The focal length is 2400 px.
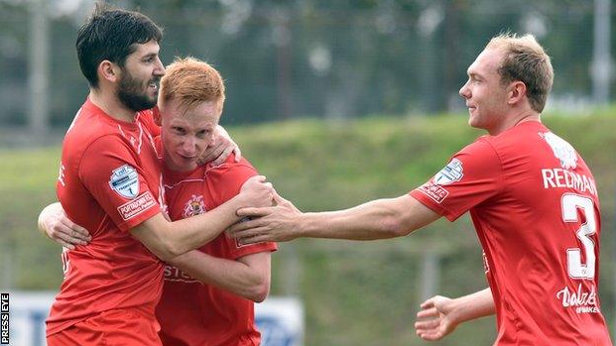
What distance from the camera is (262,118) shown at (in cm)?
3834

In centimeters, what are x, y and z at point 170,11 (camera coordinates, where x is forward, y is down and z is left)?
(3841, -259, 221)

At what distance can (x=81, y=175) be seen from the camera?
451 inches

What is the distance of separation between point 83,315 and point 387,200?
1705mm

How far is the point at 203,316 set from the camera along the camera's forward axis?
42.0ft

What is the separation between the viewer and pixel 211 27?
38031 mm

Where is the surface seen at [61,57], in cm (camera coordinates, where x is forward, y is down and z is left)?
(3809, -184, 391)

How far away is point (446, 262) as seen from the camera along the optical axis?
3313cm

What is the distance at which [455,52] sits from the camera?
37.6 metres

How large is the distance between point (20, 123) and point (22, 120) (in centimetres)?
14

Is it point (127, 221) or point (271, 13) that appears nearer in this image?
point (127, 221)

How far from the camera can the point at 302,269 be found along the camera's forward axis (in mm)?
33000

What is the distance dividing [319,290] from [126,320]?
21256 mm

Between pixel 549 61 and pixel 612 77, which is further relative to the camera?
pixel 612 77

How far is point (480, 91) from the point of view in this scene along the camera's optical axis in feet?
39.6

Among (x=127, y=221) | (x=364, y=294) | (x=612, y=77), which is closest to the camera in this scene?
(x=127, y=221)

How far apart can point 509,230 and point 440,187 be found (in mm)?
426

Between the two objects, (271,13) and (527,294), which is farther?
(271,13)

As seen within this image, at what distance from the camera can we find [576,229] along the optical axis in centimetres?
1165

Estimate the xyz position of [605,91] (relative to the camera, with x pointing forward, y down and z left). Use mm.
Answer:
(38845, -1317, -4819)

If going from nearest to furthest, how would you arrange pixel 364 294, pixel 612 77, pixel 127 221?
pixel 127 221 → pixel 364 294 → pixel 612 77

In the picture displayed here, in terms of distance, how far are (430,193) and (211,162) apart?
1.34m

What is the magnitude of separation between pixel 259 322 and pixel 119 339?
15.2 meters
